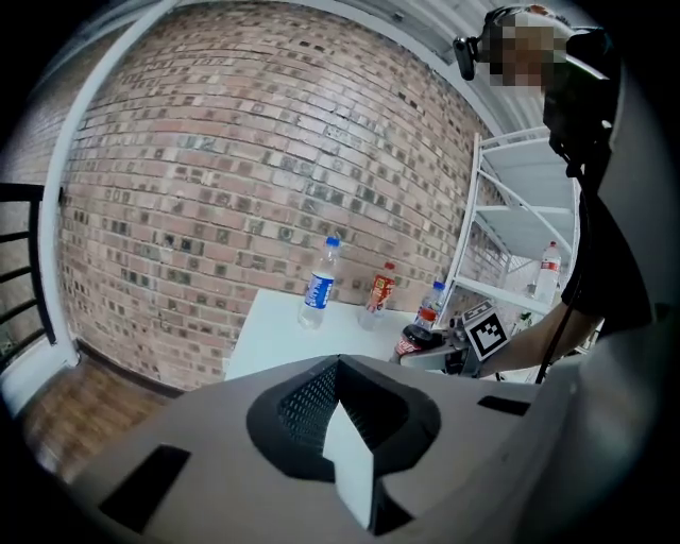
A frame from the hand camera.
Is the spot at pixel 408,334 more distant from the camera than 0.1 m? Return a boolean. -> True
Pick the farther one: the spot at pixel 310,139 or the spot at pixel 390,155. -> spot at pixel 390,155
dist the spot at pixel 230,150 to the spot at pixel 390,155? I need it in metres. Just the number. -> 0.643
Determine whether the spot at pixel 385,324 is positioned at a distance of less than 1 m from the camera. Return a boolean. -> True
What's the distance from my viewpoint to the spot at pixel 230,150? I need it in metres. Just the number. -> 0.422
